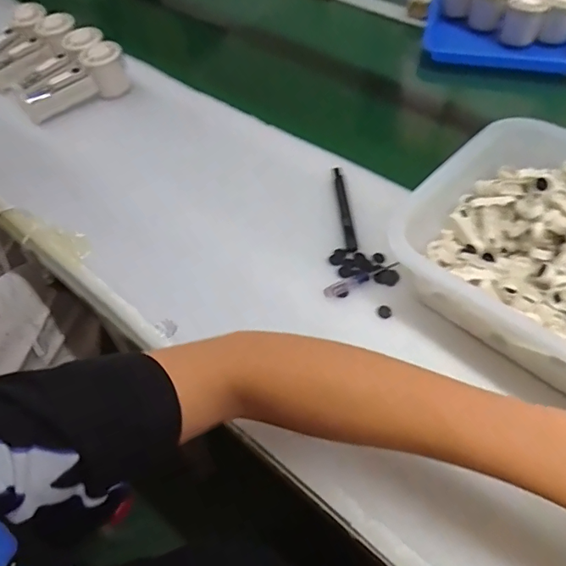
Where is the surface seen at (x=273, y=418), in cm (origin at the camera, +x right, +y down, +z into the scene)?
(-0.7, 9.1, 31.7)

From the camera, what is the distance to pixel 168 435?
0.972ft

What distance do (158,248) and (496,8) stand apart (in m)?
0.719

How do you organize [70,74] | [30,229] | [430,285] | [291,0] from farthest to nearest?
1. [291,0]
2. [70,74]
3. [30,229]
4. [430,285]

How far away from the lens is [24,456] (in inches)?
9.02

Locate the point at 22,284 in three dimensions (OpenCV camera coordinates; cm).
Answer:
(-35.0, 0.2, 63.3)

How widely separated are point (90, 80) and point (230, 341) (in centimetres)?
50.6

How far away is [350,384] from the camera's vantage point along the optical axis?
294 millimetres

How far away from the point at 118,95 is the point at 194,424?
574mm

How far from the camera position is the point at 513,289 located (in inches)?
17.38

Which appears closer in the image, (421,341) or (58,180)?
(421,341)

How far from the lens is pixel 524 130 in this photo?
0.514 meters

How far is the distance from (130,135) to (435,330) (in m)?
0.554

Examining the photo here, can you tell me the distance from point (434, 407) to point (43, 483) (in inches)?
8.50

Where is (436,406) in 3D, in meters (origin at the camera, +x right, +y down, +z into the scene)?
(0.090, 0.072, 0.275)

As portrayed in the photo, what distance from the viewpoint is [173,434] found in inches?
11.74

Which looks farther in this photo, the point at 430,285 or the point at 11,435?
the point at 430,285

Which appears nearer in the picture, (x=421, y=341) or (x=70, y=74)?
(x=421, y=341)

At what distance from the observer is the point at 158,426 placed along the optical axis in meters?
0.290

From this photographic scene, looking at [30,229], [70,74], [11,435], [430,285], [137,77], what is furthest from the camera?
[137,77]

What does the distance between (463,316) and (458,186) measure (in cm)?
14.3

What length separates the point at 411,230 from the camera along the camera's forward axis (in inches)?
18.83

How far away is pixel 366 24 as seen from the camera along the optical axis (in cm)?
127.2
